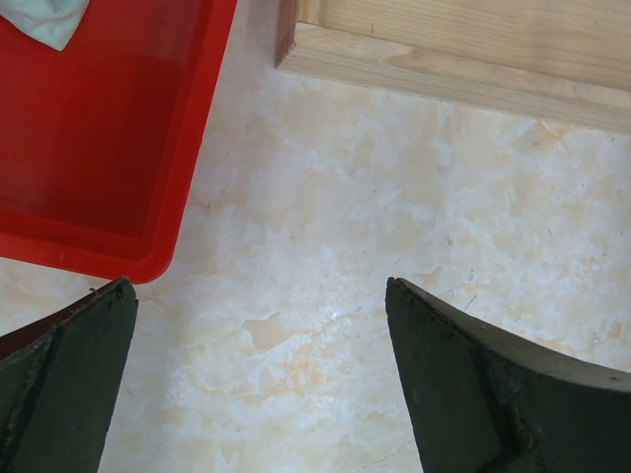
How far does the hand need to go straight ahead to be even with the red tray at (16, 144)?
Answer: 15.7 centimeters.
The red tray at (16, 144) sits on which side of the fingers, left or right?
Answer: Left.
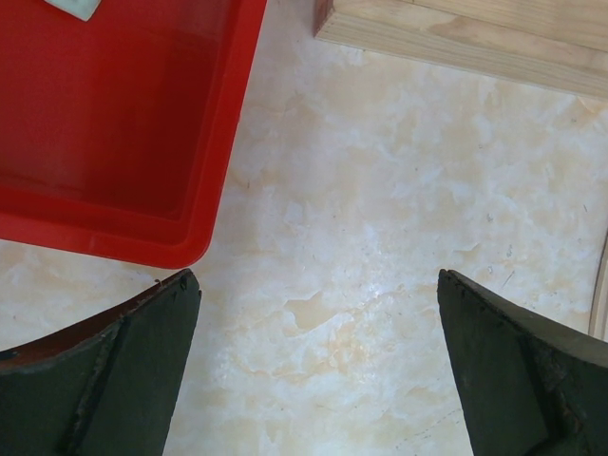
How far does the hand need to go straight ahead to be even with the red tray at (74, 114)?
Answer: 15.1 centimeters.
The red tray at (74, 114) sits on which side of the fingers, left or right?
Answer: Left.
